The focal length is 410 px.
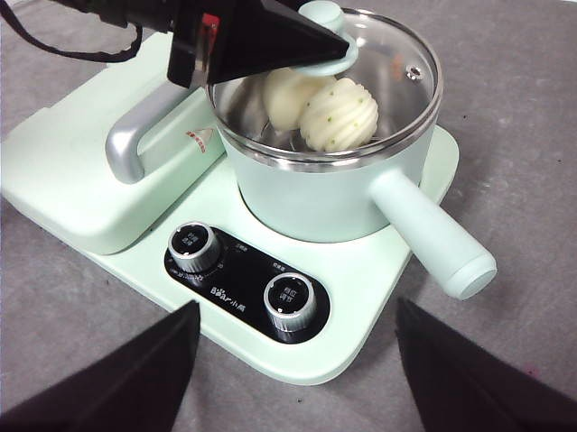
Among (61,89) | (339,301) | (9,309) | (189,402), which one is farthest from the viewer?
(61,89)

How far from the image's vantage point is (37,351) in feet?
1.100

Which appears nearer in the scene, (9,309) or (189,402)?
(189,402)

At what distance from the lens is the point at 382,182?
252 mm

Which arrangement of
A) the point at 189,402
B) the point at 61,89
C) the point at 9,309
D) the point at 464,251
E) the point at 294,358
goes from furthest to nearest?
the point at 61,89
the point at 9,309
the point at 189,402
the point at 294,358
the point at 464,251

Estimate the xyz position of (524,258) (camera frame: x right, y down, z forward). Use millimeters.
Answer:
(197, 36, 339)

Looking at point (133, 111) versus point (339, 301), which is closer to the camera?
point (339, 301)

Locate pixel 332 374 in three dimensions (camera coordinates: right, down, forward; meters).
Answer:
(0.027, 0.098, 0.252)

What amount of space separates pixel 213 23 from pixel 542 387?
0.711ft

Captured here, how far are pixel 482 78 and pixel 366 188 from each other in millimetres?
325

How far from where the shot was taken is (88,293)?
363 millimetres

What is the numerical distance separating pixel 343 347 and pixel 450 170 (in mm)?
174

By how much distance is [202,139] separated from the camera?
343mm

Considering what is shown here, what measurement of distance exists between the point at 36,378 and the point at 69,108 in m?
0.234

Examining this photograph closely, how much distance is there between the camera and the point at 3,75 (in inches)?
23.72

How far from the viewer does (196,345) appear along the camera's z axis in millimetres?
121

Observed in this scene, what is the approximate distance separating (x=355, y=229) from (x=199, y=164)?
0.145 meters

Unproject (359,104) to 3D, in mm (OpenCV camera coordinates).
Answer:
(50, -79, 285)

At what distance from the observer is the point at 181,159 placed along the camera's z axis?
13.03 inches

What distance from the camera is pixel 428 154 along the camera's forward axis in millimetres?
346

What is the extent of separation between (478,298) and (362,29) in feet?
0.754

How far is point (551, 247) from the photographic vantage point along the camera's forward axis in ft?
1.121
